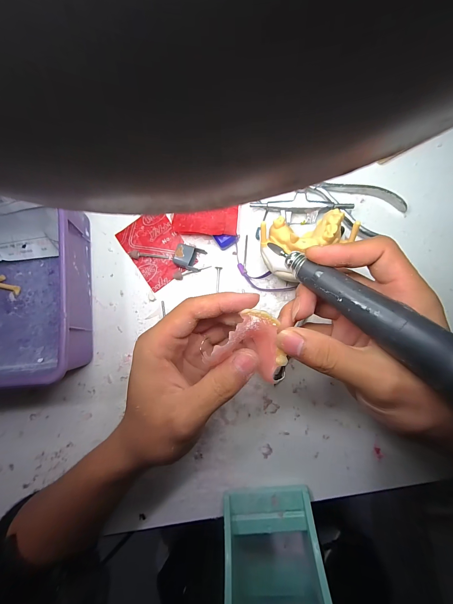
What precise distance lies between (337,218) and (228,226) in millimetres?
105

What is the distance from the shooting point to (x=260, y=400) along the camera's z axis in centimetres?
25.4

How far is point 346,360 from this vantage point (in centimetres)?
14.0

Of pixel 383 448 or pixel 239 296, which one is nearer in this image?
pixel 239 296

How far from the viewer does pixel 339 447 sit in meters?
0.243

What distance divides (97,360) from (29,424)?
0.095m

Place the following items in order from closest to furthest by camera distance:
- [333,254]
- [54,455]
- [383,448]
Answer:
1. [333,254]
2. [383,448]
3. [54,455]

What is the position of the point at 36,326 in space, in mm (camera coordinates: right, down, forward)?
(-207, 26, 282)

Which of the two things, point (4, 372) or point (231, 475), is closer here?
point (231, 475)

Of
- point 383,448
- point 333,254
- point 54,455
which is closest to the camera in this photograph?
point 333,254

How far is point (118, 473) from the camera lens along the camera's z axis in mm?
171

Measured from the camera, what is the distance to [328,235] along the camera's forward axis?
205 mm

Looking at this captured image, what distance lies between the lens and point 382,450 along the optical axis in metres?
0.240

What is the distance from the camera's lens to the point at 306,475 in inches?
9.56

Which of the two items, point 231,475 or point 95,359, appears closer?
point 231,475

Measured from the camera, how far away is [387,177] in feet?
0.910

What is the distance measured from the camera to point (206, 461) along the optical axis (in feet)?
0.822

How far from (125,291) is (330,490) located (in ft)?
0.934

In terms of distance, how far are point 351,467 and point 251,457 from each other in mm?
93

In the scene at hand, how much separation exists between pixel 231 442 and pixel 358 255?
0.206 metres

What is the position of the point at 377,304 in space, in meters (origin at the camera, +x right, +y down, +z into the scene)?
(0.080, 0.001, 0.136)

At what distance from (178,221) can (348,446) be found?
0.278 meters

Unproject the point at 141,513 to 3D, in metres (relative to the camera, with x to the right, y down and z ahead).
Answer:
(-0.082, 0.205, 0.251)
